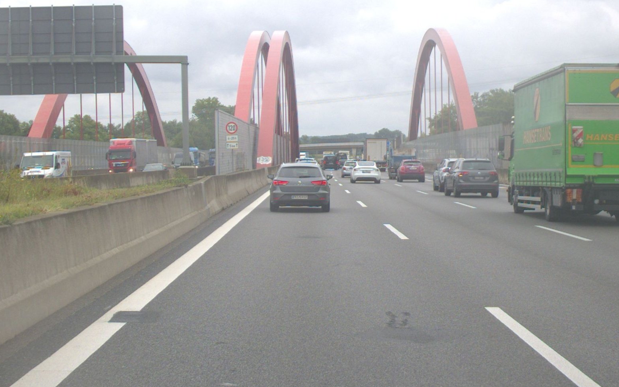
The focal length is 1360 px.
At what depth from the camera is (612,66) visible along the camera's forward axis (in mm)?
30487

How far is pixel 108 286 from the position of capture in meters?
15.8

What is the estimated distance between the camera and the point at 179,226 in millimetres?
24472

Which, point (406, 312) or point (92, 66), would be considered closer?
point (406, 312)

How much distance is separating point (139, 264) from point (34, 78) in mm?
60726

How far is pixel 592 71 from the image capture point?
30.5m

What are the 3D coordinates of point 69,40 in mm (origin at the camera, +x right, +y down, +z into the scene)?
(-13631, -8662, 77378)

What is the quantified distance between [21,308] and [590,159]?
20908mm

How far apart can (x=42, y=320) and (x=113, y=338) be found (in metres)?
0.93

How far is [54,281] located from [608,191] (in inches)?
774

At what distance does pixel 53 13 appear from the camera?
77.3m

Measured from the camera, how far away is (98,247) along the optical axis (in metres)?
15.8

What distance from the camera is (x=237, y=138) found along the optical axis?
79.2m

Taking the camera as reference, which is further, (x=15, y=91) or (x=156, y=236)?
(x=15, y=91)

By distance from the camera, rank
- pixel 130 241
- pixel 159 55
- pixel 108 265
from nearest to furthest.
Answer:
pixel 108 265 → pixel 130 241 → pixel 159 55

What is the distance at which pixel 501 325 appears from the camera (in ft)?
41.3

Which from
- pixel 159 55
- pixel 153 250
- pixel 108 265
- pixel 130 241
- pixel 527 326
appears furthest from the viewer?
pixel 159 55

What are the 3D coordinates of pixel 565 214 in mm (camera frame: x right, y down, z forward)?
(6317, 504, 33549)

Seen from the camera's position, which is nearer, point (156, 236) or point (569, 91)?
point (156, 236)

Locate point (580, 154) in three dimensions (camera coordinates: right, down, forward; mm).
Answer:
(6161, -879, 30900)

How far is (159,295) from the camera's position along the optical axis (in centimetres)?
1513

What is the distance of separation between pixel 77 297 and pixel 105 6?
65.0 meters

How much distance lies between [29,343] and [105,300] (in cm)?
354
